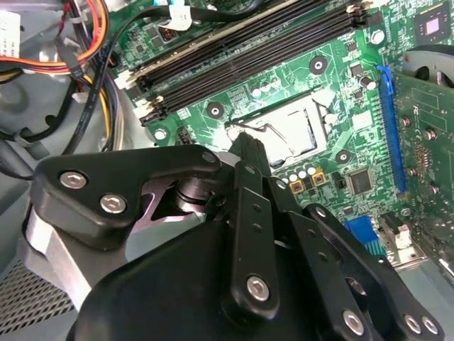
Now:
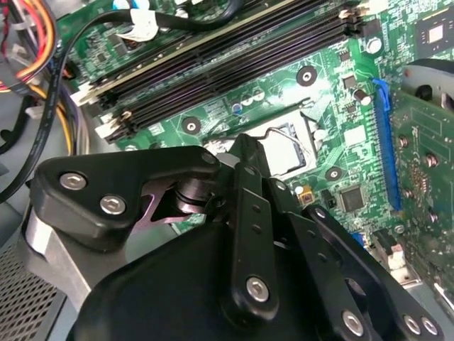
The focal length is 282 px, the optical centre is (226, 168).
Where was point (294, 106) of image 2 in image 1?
[307, 93]
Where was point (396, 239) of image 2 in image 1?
[403, 220]
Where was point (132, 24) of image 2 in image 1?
[169, 18]
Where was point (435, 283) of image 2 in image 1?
[440, 259]
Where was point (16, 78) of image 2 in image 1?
[77, 60]
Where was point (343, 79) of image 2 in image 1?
[351, 68]
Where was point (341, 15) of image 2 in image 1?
[348, 10]
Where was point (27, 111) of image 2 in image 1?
[73, 96]
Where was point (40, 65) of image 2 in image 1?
[93, 51]
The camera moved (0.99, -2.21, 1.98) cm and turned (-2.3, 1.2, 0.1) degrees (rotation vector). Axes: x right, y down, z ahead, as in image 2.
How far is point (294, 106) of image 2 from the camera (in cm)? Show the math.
Same point in image 1: (307, 93)
Lens distortion: small
Corrected for the turn = (307, 93) rotated by (2.3, -1.2, -0.1) degrees = (301, 81)
Shift in y = 81 − 106 = -25 px
Pixels from centre = 81 − 168 = -87 px
Depth = (focal length × move down − pixels from centre × move ahead) / shift = (282 × (-2.21) − (-87) × 1.98) / (-25) = (-623.22 − (-172.26)) / (-25) = -450.96 / (-25) = 18.0 cm
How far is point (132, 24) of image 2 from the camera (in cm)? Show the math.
Same point in image 1: (169, 18)
Lens distortion: small
Corrected for the turn = (169, 18) rotated by (2.3, -1.2, -0.1) degrees = (161, 3)
Shift in x = 161 − 132 = 29 px
Pixels from centre = 161 − 226 = -65 px
Depth = (focal length × move right − pixels from centre × move ahead) / shift = (282 × 0.99 − (-65) × 1.98) / 29 = (279.18 − (-128.7)) / 29 = 407.88 / 29 = 14.1 cm
